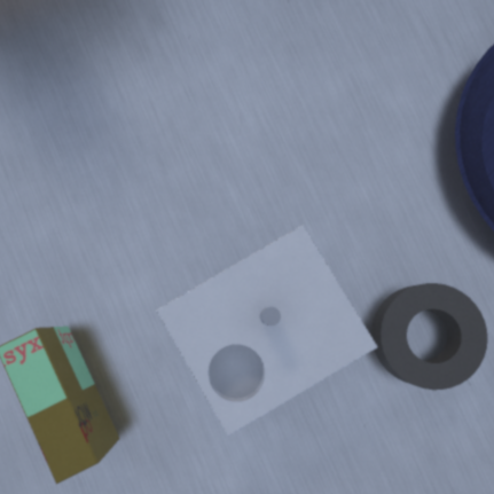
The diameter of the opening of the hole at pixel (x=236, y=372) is 3 cm.
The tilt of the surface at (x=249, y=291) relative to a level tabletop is 0°.
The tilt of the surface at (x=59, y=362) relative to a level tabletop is 89°.
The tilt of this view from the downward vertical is 9°.
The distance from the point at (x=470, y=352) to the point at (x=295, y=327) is 11 cm.
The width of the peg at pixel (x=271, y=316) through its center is 1 cm.
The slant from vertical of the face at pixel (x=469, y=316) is 90°.
